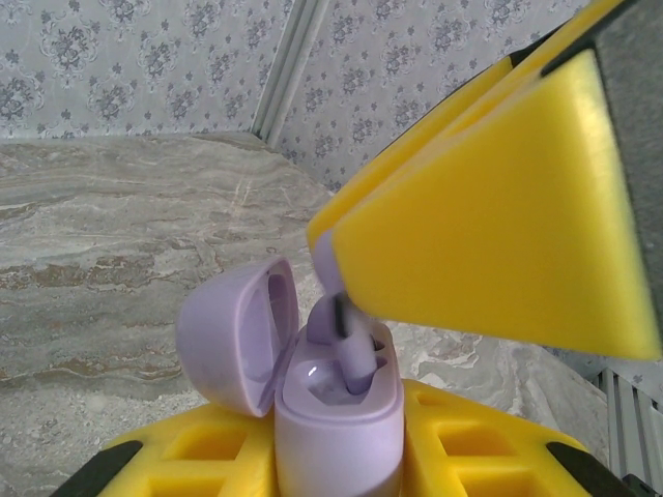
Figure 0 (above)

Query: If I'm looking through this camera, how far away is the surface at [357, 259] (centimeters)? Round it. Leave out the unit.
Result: 6
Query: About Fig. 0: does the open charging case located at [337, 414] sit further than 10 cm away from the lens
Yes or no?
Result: no
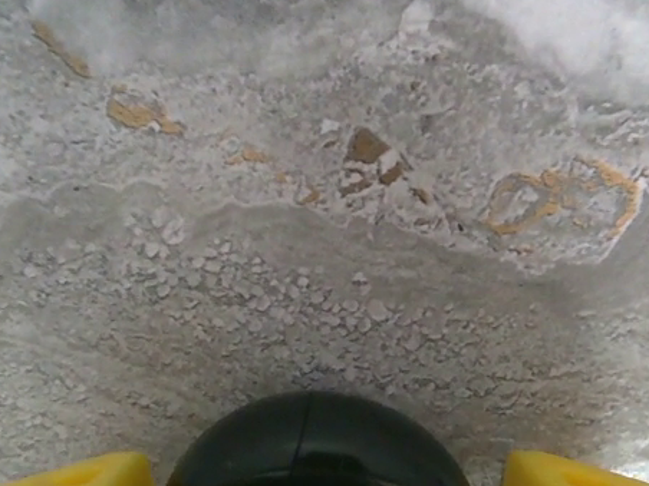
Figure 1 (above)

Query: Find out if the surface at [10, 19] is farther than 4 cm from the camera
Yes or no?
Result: yes
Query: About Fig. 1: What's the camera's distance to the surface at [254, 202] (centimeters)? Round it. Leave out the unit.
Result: 9
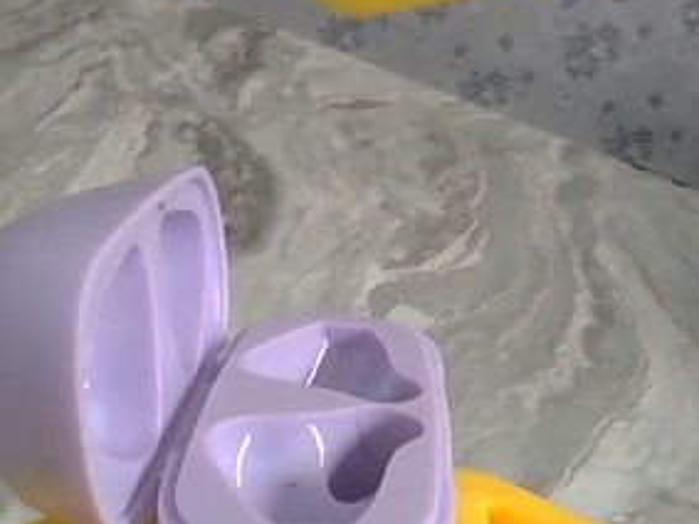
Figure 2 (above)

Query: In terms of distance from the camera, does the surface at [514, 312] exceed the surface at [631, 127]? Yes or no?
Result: no
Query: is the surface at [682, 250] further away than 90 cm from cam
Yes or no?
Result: no
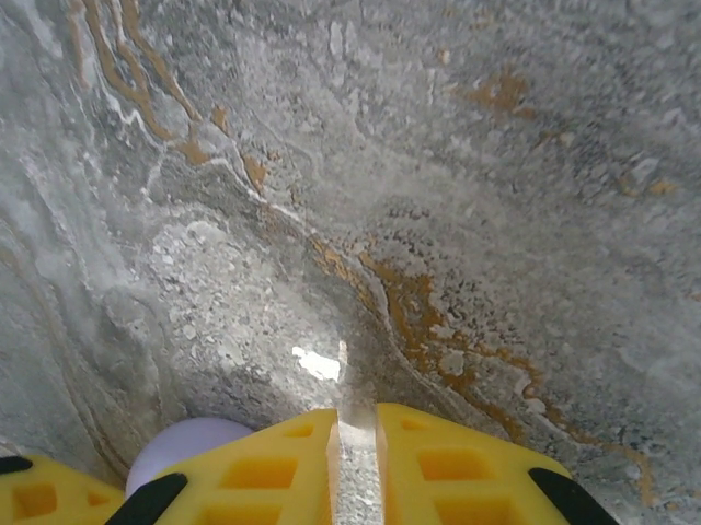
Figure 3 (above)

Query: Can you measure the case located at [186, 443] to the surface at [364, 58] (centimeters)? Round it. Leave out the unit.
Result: 9
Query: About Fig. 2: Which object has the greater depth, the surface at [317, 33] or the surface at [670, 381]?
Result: surface at [317, 33]
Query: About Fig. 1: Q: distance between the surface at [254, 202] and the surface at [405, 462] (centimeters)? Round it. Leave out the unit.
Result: 4
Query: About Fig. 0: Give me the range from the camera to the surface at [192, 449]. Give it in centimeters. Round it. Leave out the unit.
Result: 6
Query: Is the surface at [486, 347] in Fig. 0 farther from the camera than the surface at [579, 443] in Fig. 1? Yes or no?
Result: yes
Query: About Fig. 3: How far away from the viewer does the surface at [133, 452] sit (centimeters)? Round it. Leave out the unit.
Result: 13
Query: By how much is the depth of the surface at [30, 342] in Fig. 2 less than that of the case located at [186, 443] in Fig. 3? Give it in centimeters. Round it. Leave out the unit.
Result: 4
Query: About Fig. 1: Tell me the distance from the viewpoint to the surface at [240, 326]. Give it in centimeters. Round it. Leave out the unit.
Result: 9
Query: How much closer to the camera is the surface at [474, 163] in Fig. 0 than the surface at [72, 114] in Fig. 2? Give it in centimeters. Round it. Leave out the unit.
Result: 48
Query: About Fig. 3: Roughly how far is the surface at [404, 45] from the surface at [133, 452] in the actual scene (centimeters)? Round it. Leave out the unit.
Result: 14
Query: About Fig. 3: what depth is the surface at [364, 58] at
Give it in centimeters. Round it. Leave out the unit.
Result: 7
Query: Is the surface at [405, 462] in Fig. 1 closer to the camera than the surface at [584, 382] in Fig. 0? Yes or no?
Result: yes
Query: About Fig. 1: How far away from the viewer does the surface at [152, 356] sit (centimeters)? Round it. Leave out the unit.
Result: 9
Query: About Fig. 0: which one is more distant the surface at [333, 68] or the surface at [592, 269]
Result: surface at [333, 68]
